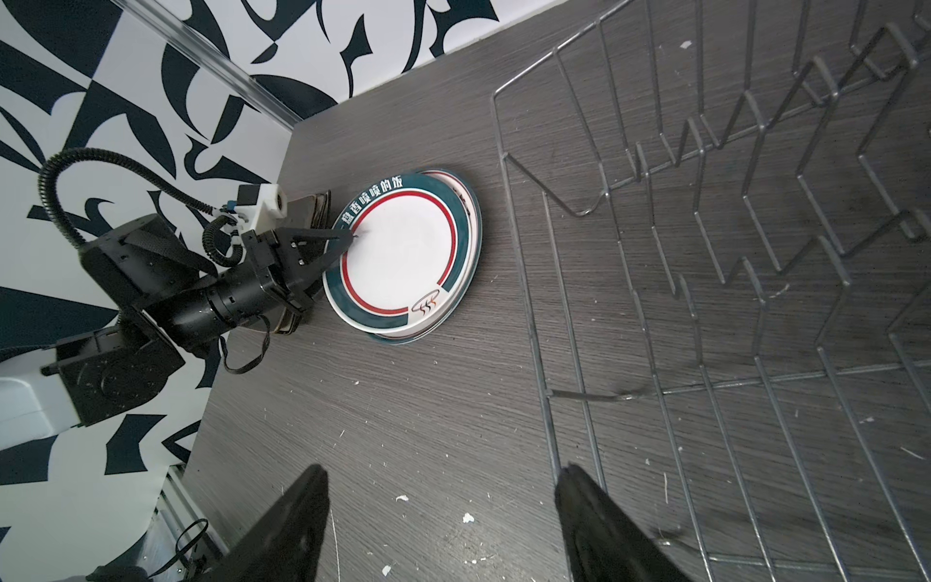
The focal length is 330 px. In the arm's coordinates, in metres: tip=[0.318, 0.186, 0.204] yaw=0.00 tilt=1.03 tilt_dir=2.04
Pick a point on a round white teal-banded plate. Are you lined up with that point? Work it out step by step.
Round white teal-banded plate: pixel (393, 282)
Going straight down, the gripper lands at: (598, 456)
Gap right in the image ~ -0.189 m
Gap up in the image ~ 0.173 m
Image right, in the arm's axes = (cos(yaw), sin(yaw)) = (cos(0.00), sin(0.00)) = (1.000, 0.000)
Image up, in the arm's axes = (-sin(yaw), cos(yaw)) = (0.000, 1.000)
Move = gap right * image right + gap up * image up = -0.189 * (1.000, 0.000) + 0.173 * (0.000, 1.000) = (-0.189, 0.173) m
New position = tip + move = (0.318, 0.186) + (-0.189, 0.173) = (0.129, 0.359) m
Distance to move = sqrt((-0.189)**2 + 0.173**2) = 0.256 m
Lined up (within 0.02 m)? 0.256 >= 0.02, so no
